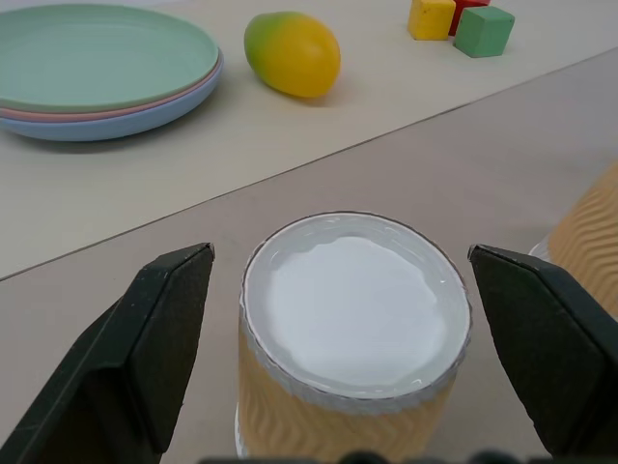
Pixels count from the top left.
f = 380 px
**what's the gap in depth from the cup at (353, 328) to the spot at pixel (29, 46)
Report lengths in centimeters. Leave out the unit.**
23.3

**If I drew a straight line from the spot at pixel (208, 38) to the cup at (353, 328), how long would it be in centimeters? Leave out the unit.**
33.4

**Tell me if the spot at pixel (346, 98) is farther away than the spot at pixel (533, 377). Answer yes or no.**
Yes.

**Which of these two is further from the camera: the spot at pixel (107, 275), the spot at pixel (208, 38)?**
spot at pixel (208, 38)

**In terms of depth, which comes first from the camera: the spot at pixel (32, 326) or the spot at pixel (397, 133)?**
spot at pixel (32, 326)

